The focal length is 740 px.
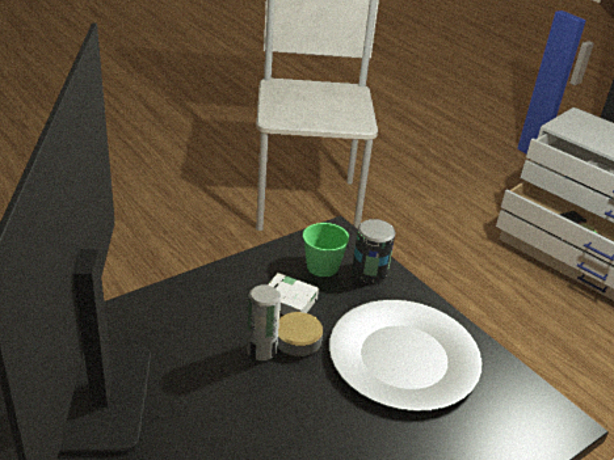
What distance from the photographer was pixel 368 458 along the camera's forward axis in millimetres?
1136

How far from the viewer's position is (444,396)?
4.042 feet

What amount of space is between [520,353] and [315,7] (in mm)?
1459

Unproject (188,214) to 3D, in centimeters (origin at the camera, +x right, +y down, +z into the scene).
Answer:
(-47.1, -6.2, 295.0)

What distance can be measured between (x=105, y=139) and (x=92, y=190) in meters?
0.139

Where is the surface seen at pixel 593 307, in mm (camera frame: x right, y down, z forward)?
(1045, 282, 2675)

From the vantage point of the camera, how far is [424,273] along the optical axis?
2761 mm

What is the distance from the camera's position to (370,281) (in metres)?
1.472

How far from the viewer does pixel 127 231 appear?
9.282 feet

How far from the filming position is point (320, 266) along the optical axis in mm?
1463

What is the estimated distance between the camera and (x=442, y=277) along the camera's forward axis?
275.0 centimetres

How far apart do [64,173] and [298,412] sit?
0.533 m

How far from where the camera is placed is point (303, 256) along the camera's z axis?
153.4 centimetres

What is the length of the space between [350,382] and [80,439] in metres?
0.435

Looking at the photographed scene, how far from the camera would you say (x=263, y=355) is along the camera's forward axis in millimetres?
1273

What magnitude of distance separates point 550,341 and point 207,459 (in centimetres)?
170.6

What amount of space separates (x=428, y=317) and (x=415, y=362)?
0.116m

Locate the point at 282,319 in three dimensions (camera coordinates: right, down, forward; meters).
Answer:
(-0.043, 0.160, 1.324)
